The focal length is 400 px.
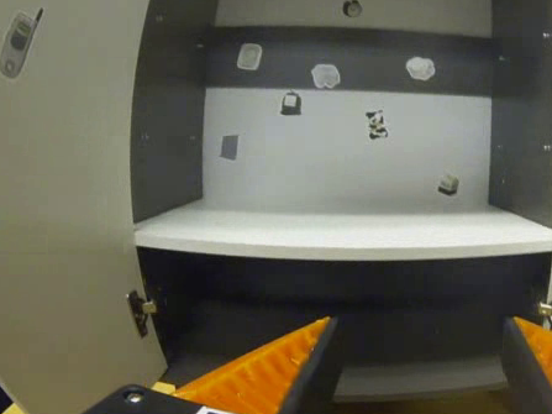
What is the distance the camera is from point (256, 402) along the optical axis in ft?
0.335

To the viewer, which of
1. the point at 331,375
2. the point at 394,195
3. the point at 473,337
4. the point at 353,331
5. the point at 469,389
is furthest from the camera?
the point at 394,195

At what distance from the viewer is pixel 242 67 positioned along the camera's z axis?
64.9cm

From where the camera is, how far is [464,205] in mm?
637

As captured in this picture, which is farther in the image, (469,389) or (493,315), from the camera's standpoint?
(493,315)

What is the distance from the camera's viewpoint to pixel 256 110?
663 mm

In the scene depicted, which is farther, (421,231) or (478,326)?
(478,326)

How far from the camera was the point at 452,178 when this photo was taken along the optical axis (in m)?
0.645

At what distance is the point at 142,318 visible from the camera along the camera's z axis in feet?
1.408

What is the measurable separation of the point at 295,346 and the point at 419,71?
61.7 centimetres

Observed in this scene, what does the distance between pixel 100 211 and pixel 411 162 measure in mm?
508

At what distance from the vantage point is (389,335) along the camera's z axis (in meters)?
0.548

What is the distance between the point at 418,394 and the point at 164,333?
0.328 metres

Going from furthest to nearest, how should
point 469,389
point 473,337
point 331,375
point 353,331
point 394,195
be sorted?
1. point 394,195
2. point 353,331
3. point 473,337
4. point 469,389
5. point 331,375

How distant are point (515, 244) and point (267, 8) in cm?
58.4

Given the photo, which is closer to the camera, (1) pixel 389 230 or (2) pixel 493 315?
(1) pixel 389 230

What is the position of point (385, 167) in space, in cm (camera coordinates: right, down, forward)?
(18.8, -7.7, 65.6)

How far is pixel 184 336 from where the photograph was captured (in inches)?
22.17

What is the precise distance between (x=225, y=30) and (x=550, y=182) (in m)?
0.593

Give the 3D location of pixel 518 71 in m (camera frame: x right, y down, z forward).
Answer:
(0.348, -0.228, 0.468)

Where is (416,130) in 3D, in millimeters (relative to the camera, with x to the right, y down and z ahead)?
(239, -149, 632)

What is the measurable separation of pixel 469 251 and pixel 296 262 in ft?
1.160

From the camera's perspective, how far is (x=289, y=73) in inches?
25.19
